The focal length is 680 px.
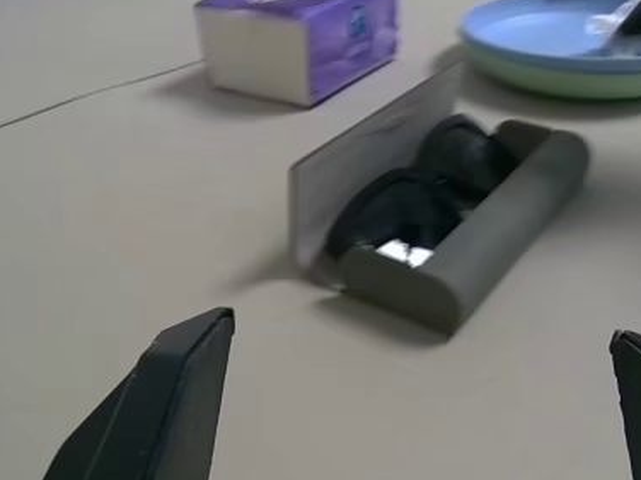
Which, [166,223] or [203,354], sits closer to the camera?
[203,354]

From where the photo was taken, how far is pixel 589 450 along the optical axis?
0.21 meters

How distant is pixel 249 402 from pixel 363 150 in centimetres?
13.5

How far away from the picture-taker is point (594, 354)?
0.808ft

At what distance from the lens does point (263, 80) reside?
1.552ft

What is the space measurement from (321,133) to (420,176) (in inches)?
5.23

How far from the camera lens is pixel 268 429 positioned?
0.23 meters

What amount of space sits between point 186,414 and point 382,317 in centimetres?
18.7

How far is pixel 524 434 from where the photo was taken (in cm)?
21.7

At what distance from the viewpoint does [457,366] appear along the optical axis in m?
0.25

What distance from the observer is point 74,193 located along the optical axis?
1.274ft

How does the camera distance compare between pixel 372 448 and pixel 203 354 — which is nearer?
pixel 203 354

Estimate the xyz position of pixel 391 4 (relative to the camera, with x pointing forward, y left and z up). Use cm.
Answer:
(49.8, -5.1, 16.8)

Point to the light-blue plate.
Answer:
(595,43)

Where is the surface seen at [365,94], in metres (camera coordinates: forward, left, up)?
(0.476, -0.032, 0.100)

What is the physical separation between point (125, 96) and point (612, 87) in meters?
0.34

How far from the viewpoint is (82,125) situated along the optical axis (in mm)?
469

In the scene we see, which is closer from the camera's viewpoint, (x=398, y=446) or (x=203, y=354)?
(x=203, y=354)
